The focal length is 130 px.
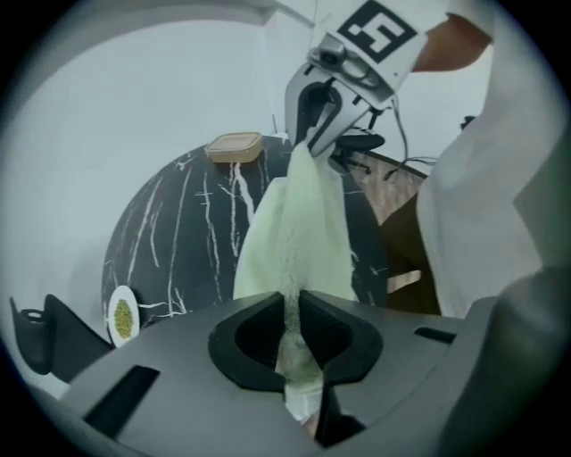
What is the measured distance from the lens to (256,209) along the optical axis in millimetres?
261

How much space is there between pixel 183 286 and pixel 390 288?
1.117 metres

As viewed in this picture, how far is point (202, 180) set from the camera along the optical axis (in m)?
0.324

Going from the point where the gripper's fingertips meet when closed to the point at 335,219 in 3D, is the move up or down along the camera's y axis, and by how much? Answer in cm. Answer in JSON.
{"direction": "up", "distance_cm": 6.7}

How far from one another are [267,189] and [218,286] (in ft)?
0.694

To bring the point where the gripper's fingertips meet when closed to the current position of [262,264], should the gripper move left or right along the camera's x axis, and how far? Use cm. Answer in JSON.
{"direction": "left", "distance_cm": 4.7}

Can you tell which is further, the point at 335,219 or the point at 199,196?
the point at 199,196

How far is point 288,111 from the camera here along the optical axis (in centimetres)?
13.6

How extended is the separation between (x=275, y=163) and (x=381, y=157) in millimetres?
1697

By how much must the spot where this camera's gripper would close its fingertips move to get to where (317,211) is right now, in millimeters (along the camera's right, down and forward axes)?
(24, -70, 31)

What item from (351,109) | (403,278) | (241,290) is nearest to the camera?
(351,109)

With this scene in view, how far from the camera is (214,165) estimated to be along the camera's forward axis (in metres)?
0.356

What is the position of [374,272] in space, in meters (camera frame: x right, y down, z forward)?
(0.138, 0.072, 0.186)

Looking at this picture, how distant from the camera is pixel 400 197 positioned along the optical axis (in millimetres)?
1101

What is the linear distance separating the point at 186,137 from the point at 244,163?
510 mm

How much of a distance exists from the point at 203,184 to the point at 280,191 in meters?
0.217

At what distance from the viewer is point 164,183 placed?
1.138ft

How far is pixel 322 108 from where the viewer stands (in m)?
0.147

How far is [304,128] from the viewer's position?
147 millimetres

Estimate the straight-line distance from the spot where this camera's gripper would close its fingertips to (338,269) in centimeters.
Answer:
9.7

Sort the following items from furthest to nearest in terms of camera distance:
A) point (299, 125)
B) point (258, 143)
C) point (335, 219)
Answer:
point (258, 143) → point (335, 219) → point (299, 125)

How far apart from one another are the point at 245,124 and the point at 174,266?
39.48 inches

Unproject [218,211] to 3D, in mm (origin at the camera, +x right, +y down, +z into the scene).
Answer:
(-148, -34, 267)

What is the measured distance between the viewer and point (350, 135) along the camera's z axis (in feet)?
2.904

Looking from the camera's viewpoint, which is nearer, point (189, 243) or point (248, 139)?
point (189, 243)

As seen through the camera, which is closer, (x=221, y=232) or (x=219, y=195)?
(x=221, y=232)

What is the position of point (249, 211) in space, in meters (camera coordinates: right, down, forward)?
(-0.076, -0.030, 0.260)
